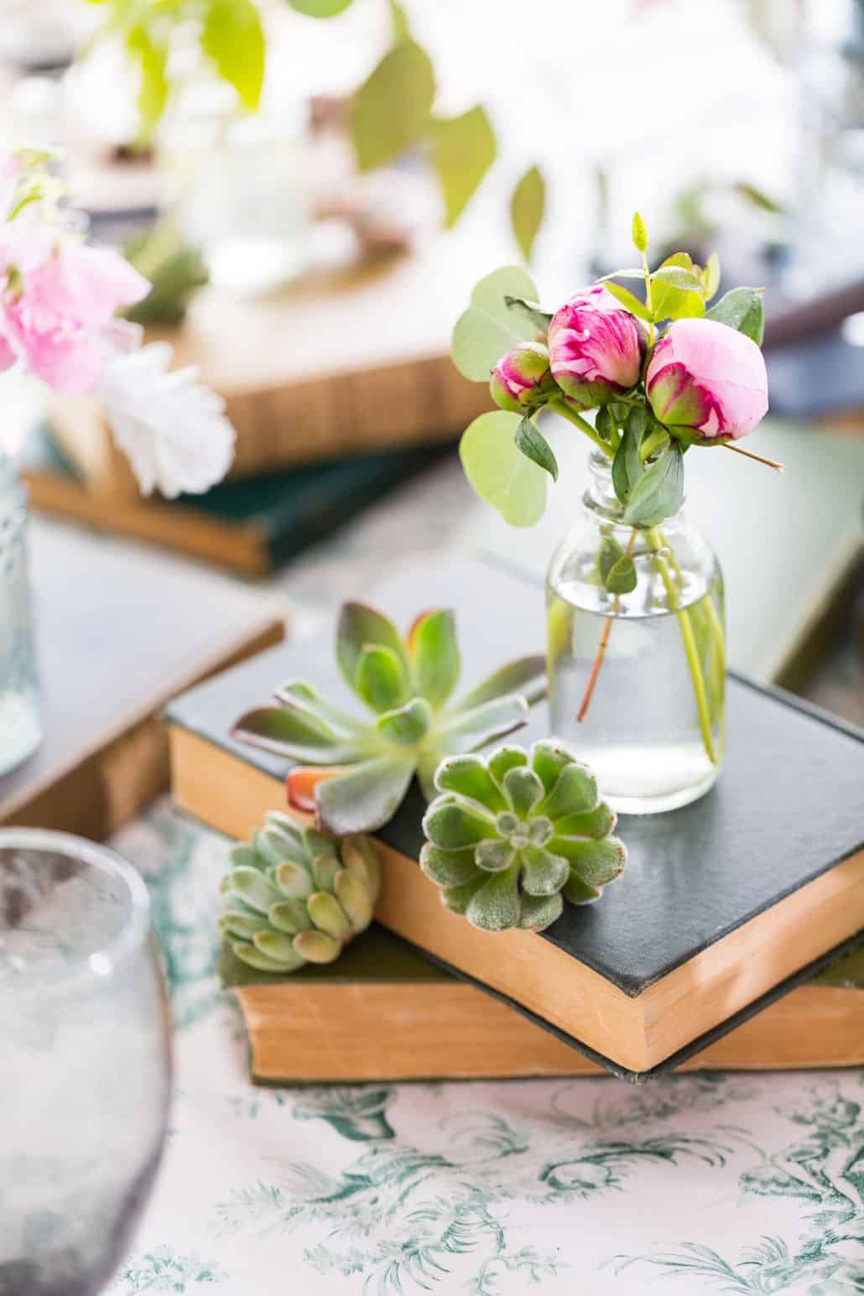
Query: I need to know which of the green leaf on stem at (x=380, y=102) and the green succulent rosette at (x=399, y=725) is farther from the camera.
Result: The green leaf on stem.
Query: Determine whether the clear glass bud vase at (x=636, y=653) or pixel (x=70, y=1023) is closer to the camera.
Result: Pixel (x=70, y=1023).
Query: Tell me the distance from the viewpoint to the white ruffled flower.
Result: 0.809 m.
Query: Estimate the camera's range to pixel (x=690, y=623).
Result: 0.754 m.
